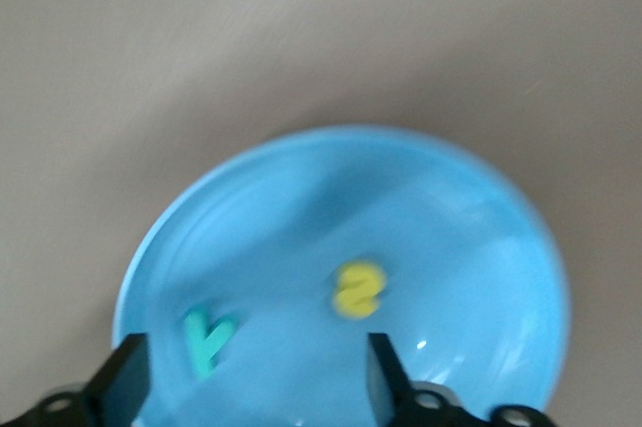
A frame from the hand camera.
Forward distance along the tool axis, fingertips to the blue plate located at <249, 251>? Approximately 38 mm
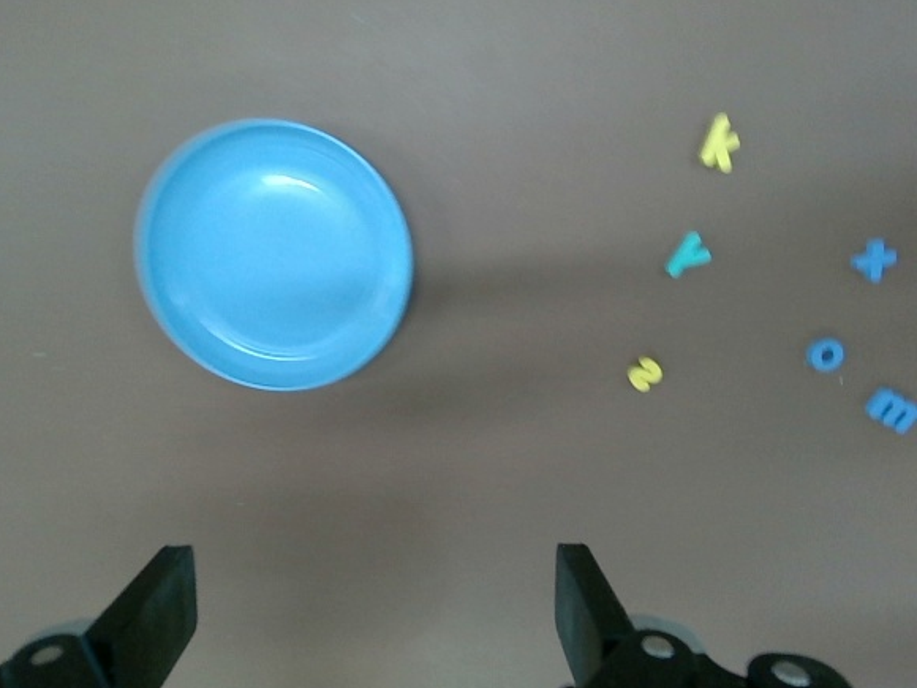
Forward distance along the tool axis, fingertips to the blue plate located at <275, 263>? Approximately 308 mm
